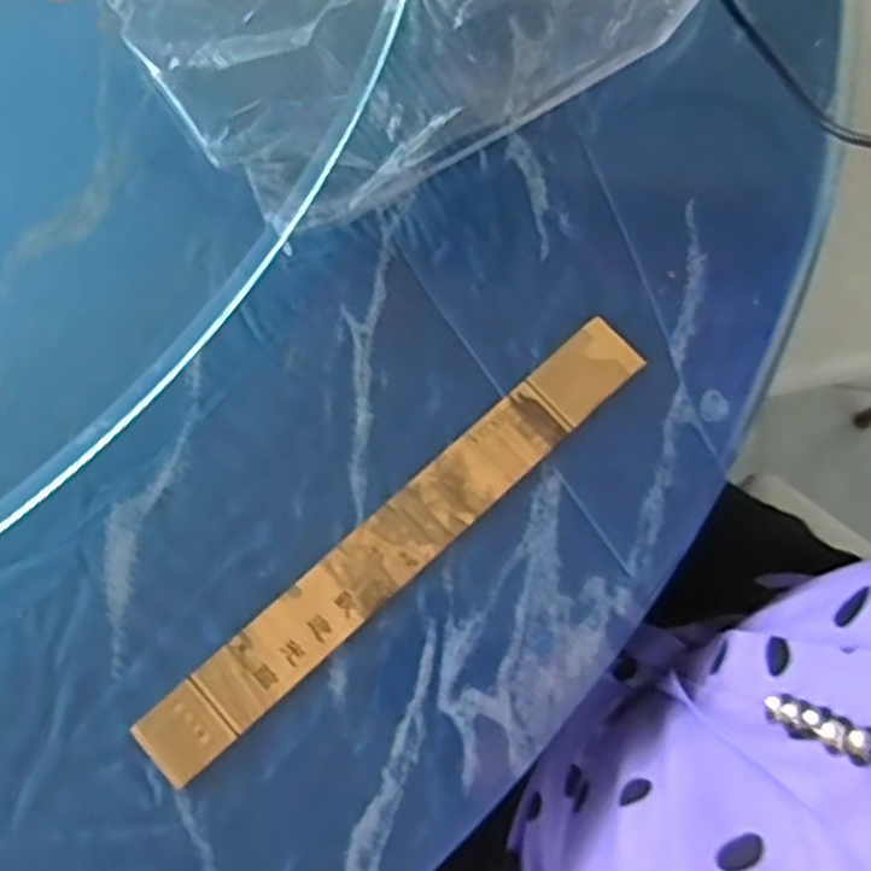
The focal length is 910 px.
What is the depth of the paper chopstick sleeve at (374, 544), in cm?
38.5
